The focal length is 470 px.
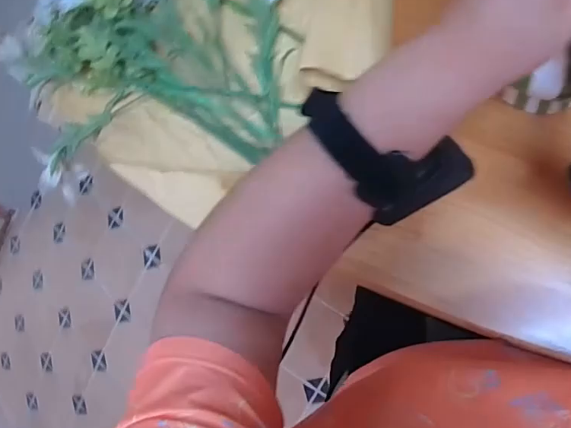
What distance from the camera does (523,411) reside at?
0.224 m

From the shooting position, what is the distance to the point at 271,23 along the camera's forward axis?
1.514ft

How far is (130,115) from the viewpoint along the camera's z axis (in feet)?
1.656

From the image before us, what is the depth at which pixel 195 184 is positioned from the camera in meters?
0.450

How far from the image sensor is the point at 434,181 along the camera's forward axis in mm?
279

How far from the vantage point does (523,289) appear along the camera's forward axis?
1.177 ft

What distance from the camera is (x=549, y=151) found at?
38.0cm

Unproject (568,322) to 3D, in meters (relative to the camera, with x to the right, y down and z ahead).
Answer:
(0.230, 0.102, 0.337)

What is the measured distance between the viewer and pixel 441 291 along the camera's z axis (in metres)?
0.380

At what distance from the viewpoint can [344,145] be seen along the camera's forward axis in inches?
9.41
